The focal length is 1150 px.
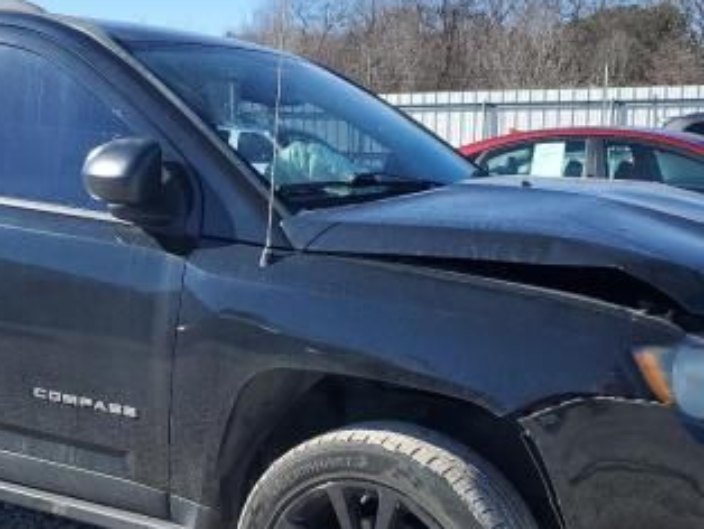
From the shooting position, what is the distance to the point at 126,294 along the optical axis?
3.12 meters

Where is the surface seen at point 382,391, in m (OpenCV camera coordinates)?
(0.08, 0.33, 3.02)

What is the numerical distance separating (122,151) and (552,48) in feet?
123

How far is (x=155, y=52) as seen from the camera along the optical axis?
3.51 meters

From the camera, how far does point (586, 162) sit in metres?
8.64

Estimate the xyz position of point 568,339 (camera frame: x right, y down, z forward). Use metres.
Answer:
(0.48, 0.17, 2.65)

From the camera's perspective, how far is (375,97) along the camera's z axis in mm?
4479

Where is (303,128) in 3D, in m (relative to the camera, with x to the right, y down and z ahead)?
(-0.15, -0.41, 3.57)

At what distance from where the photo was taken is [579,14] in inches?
1741

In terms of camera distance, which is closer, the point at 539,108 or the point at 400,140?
the point at 400,140

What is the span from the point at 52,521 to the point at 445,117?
18.7m

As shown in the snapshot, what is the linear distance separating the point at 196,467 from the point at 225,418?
7.3 inches

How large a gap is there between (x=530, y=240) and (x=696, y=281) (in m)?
0.38

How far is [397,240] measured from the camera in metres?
2.90

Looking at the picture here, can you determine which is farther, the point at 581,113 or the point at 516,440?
the point at 581,113

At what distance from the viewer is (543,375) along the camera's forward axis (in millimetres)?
2651

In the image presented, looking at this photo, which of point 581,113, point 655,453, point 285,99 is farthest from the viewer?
point 581,113

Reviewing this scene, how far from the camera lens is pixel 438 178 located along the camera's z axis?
150 inches

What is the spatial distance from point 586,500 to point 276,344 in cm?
84

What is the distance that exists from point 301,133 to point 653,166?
214 inches

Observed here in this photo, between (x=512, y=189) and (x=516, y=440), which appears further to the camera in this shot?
(x=512, y=189)

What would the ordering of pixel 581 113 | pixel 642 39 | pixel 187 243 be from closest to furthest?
1. pixel 187 243
2. pixel 581 113
3. pixel 642 39

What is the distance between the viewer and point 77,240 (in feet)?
10.5
